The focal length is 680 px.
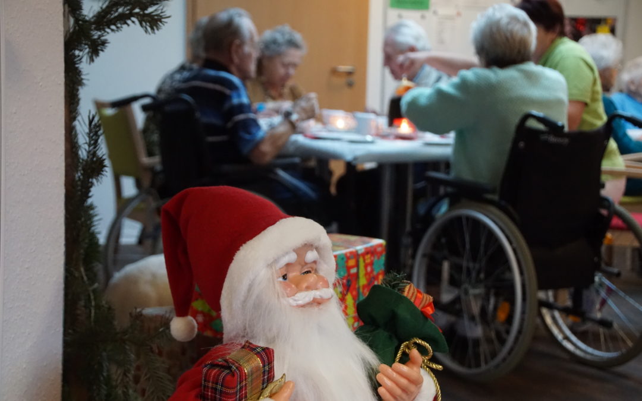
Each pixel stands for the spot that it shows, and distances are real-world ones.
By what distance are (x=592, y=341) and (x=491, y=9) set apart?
125cm

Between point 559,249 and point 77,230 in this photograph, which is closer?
point 77,230

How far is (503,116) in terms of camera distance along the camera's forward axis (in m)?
1.96

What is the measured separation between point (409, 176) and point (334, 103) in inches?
83.1

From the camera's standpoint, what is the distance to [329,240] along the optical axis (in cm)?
96

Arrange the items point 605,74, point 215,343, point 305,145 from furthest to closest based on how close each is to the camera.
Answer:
point 605,74 → point 305,145 → point 215,343

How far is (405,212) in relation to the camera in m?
2.64

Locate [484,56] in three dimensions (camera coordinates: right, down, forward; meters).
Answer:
(0.50, -0.44, 2.07)

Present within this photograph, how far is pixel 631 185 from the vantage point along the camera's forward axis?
8.37ft

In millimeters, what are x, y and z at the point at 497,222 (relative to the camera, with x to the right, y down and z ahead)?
(482, 60, 1850)

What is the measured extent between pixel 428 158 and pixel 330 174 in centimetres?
90

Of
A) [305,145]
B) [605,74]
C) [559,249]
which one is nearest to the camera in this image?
[559,249]

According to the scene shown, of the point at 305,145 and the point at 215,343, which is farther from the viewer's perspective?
the point at 305,145

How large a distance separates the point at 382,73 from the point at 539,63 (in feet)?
7.86

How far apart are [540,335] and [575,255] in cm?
69

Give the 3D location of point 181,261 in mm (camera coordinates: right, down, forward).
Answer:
(-211, 93, 1028)

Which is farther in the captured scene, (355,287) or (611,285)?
(611,285)

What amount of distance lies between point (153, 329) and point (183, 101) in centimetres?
114

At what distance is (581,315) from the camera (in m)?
2.04

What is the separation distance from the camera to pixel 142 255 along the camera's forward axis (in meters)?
3.65

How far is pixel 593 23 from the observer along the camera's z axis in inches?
179

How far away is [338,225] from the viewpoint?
101 inches

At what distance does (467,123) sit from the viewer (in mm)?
2031
